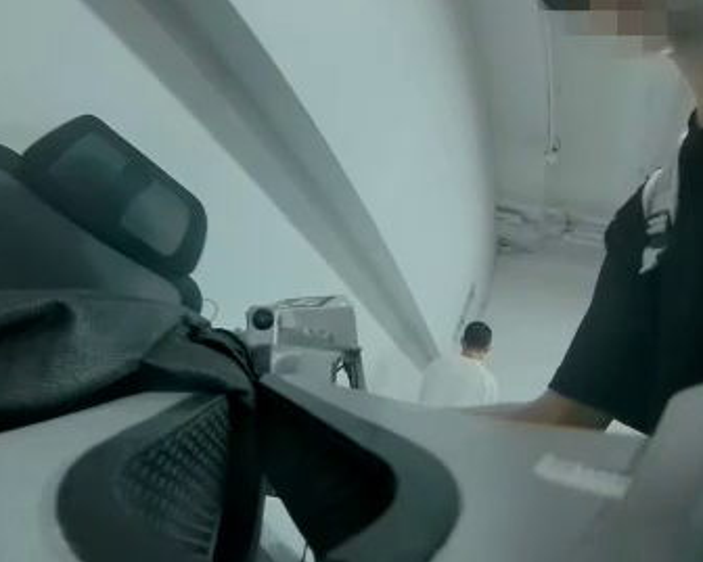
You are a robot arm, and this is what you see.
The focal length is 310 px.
At what distance from the camera does the chair headrest seen at column 91, row 201 appear (cm)? Answer in JSON. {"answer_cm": 39.7}
Looking at this photo, what's the depth of the surface at column 107, row 260 (cm)? Answer in JSON. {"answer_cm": 45.3}
Could you estimate how far the surface at column 517, row 274 is from the camera (cm)? Answer in JSON. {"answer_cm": 376.7}
Quick check: how far is the surface at column 298, row 99 from the chair headrest seen at column 91, row 201 (cm)? Answer in JSON. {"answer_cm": 51.7}
Depth of the surface at column 247, row 153 from the viewer (cm)? Answer in JSON. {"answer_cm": 75.1}
Which one is more in the foreground, the surface at column 298, row 99 or the surface at column 402, row 92? Answer in JSON. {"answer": "surface at column 298, row 99"}
